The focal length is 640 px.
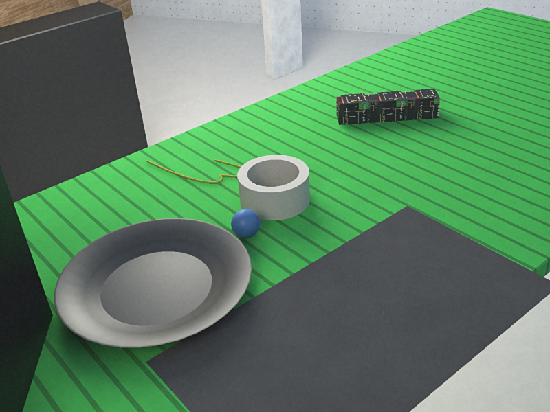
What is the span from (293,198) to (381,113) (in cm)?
32.1

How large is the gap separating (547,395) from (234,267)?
3.761ft

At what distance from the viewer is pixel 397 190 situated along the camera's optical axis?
0.953m

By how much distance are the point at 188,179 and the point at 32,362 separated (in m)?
0.404

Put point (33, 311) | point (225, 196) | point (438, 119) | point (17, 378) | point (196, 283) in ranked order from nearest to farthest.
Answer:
point (17, 378) → point (33, 311) → point (196, 283) → point (225, 196) → point (438, 119)

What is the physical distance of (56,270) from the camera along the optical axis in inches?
33.20

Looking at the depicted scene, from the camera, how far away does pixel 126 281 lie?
811mm

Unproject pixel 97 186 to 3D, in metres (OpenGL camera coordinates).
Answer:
(-0.283, 0.031, -1.014)

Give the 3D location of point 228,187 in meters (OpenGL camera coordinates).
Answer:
(-0.072, 0.028, -0.988)

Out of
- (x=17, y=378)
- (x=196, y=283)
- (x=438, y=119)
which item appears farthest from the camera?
(x=438, y=119)

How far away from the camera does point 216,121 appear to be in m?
1.181

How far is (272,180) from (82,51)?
1.532 metres

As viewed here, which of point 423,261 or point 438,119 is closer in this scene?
point 423,261

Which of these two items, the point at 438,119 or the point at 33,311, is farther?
the point at 438,119

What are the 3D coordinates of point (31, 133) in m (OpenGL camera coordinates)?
(-0.859, 0.256, -2.253)

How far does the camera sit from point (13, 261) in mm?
666

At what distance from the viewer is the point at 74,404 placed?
25.94 inches

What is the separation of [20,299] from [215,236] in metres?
0.268

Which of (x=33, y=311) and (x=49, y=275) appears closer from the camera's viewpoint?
(x=33, y=311)

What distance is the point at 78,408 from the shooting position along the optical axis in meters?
0.654

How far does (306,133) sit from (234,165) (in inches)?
6.23

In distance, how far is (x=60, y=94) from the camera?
2265 mm

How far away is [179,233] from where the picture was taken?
2.863 feet
